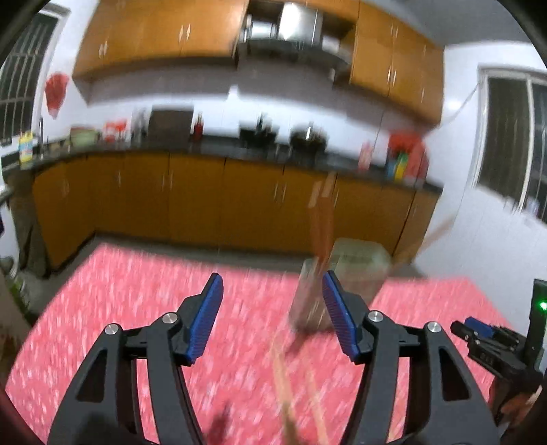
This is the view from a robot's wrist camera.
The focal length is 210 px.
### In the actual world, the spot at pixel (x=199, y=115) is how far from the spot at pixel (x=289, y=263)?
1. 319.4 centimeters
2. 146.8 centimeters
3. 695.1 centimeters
2. 146.8 centimeters

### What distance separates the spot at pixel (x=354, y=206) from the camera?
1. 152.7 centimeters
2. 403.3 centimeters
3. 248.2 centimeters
1. 152.7 centimeters

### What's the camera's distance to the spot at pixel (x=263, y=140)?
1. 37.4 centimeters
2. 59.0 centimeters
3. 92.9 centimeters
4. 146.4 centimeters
4. 146.4 centimeters

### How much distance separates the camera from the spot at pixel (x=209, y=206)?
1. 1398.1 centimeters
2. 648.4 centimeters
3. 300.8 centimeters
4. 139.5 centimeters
4. 139.5 centimeters

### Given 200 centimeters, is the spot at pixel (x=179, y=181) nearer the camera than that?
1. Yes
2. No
1. Yes

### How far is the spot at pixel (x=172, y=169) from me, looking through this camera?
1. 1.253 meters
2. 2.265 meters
1. 1.253 meters

